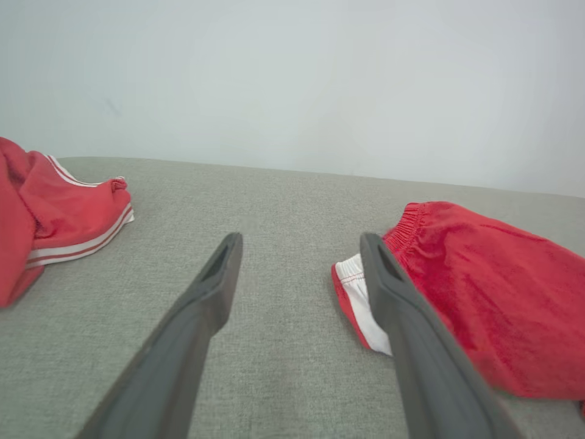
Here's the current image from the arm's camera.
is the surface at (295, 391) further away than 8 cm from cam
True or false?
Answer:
True
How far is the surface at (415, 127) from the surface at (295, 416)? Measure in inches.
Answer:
Approximately 20.9 in
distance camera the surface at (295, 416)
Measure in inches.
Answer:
Approximately 6.4 in
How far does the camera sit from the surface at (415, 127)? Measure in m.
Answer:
Approximately 0.552 m
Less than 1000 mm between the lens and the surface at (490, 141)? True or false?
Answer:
True
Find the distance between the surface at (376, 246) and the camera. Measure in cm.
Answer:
Approximately 9.3 cm
